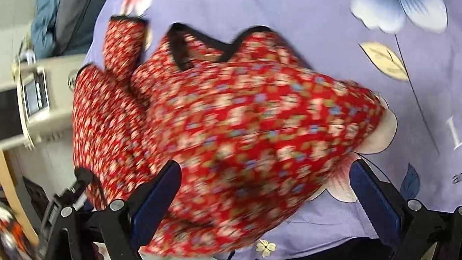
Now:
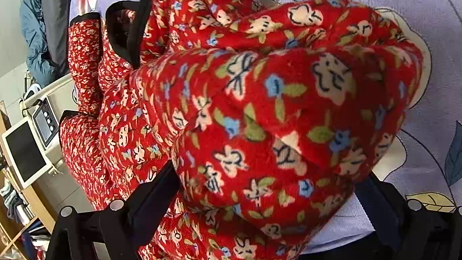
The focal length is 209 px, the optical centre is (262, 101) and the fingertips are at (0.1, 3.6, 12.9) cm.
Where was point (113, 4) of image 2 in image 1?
[174, 22]
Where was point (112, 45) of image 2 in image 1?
[174, 59]
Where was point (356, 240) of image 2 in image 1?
[333, 247]
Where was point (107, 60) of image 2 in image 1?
[156, 68]
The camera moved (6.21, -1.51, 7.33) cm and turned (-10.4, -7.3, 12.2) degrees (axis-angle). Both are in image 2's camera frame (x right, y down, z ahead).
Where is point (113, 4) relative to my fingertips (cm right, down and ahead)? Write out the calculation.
Same point in image 1: (174, 22)
Lens distortion: too large to triangulate
Depth by eye ≈ 19.0 cm
Right of the camera ≈ -18.7 cm
Down from the camera ≈ -12.2 cm
From the fingertips = (right, down, depth) − fingertips = (-18.7, -12.2, 19.0) − (0.1, 3.6, 12.9) = (-18.8, -15.8, 6.1) cm
If I closed now, would that point be between the fingertips? no
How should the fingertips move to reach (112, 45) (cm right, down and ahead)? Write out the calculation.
Same point in image 1: (174, 59)
Lens distortion: too large to triangulate
Depth by eye ≈ 18.2 cm
Right of the camera ≈ -16.8 cm
Down from the camera ≈ -6.3 cm
From the fingertips = (right, down, depth) − fingertips = (-16.8, -6.3, 18.2) − (0.1, 3.6, 12.9) = (-16.9, -9.9, 5.3) cm
If I closed now, would that point be between the fingertips? no
